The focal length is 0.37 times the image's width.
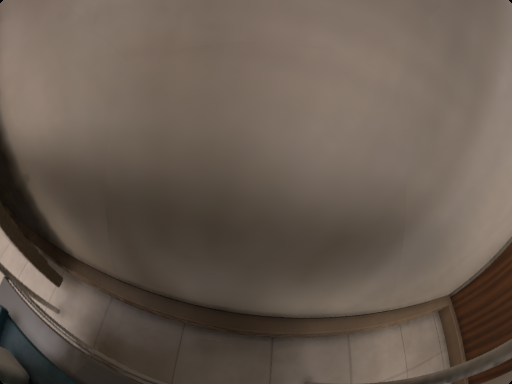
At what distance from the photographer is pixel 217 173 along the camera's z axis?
0.639ft

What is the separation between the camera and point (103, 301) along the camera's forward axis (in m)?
0.467

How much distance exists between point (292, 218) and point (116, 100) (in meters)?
0.241

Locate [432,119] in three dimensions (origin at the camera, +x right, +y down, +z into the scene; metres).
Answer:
(0.184, -0.075, 0.129)

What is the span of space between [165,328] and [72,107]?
2.149ft

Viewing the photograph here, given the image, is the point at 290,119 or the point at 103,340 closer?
the point at 290,119

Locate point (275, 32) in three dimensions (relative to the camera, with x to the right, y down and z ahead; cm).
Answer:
(1.5, -12.0, 10.9)

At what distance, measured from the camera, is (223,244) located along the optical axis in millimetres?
272

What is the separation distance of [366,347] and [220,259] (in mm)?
714

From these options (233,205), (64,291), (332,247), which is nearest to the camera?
(233,205)

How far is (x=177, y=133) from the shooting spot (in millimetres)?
169

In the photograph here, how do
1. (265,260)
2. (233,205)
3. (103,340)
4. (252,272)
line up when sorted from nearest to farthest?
1. (233,205)
2. (265,260)
3. (252,272)
4. (103,340)

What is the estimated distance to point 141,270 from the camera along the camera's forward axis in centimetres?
38.8

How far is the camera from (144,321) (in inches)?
18.51

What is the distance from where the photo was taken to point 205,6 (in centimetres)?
9.5

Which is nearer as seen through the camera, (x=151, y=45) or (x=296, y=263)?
(x=151, y=45)

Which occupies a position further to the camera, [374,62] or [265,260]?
[265,260]

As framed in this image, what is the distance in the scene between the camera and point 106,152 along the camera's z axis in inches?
7.28

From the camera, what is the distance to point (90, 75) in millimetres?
123

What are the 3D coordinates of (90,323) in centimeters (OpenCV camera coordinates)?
(-59.2, 47.0, 38.1)

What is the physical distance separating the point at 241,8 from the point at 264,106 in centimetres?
8.7

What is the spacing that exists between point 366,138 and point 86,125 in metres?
0.316

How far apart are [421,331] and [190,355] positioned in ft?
3.333
